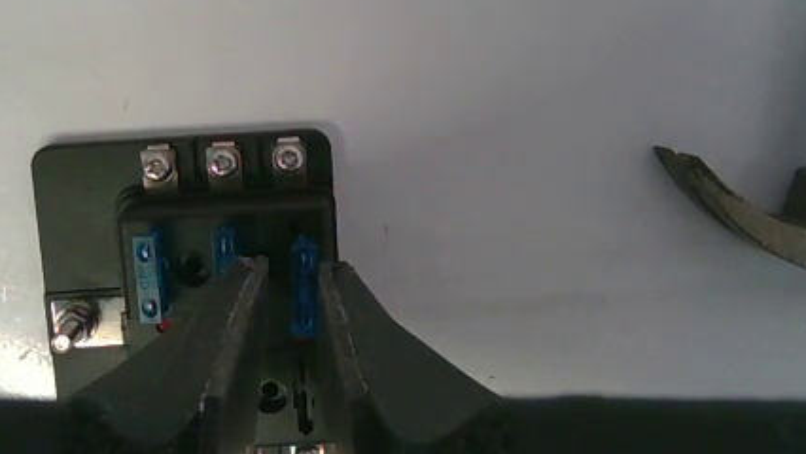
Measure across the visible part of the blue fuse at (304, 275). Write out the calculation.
True size: about 2.1 cm
Opposite edges: (303, 337), (306, 237)
Size in pixels = sqrt((306 - 303)^2 + (337 - 237)^2) = 100 px
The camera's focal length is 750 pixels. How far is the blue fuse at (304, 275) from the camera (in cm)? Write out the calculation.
Distance from the camera = focal length * true size / size in pixels = 750 * 2.1 / 100 = 15.8 cm
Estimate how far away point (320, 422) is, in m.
0.17
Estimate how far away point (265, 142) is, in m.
0.17
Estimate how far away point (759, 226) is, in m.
0.16
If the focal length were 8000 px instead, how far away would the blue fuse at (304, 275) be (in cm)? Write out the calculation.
Distance from the camera = focal length * true size / size in pixels = 8000 * 2.1 / 100 = 168.0 cm
